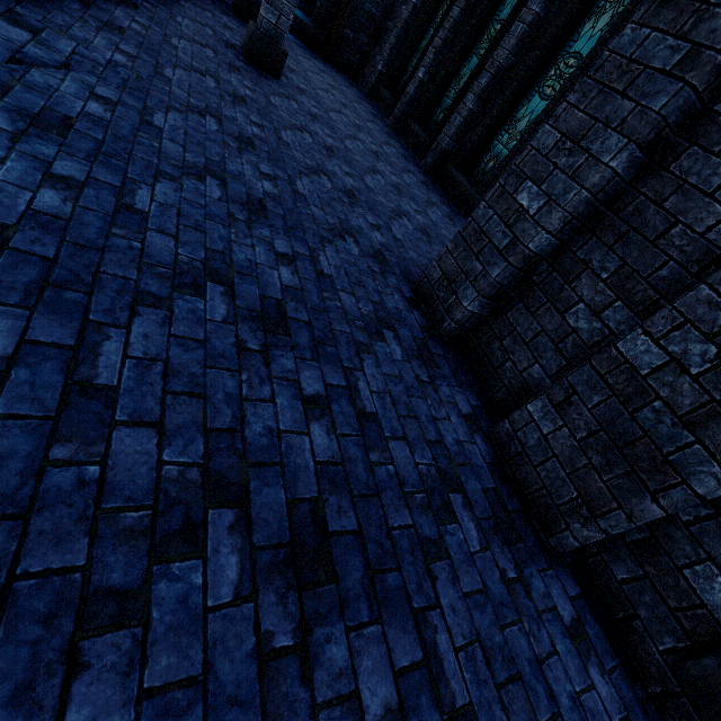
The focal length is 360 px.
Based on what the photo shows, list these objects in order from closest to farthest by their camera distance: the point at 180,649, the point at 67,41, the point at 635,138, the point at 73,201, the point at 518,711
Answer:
the point at 180,649 → the point at 518,711 → the point at 73,201 → the point at 635,138 → the point at 67,41

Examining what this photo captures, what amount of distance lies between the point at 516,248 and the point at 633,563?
8.09 ft

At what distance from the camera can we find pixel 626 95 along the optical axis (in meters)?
2.59

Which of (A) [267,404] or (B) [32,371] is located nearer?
(B) [32,371]

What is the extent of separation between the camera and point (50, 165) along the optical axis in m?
2.30

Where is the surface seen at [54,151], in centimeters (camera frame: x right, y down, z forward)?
(-204, -139, 240)

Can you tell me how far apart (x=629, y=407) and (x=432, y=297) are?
2098 mm

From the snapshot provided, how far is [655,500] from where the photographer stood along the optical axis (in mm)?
2094

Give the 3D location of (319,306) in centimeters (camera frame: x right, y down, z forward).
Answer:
(-33, -43, 292)

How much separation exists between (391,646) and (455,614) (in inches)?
17.3

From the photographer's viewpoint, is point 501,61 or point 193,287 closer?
point 193,287

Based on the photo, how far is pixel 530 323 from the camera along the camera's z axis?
10.6 feet

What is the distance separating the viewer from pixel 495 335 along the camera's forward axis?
3504 mm

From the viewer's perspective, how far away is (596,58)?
6477mm

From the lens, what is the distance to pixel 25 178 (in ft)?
6.96

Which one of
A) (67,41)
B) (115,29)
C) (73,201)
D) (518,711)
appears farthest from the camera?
(115,29)

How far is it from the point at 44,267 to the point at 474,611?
2.84 m

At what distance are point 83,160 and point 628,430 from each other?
4042mm

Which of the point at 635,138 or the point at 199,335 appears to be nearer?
the point at 199,335

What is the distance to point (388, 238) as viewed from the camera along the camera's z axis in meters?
4.82

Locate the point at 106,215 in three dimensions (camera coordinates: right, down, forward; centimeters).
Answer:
(-161, -92, 229)

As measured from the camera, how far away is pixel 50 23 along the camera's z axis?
3521 mm

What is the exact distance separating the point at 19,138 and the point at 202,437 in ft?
7.78
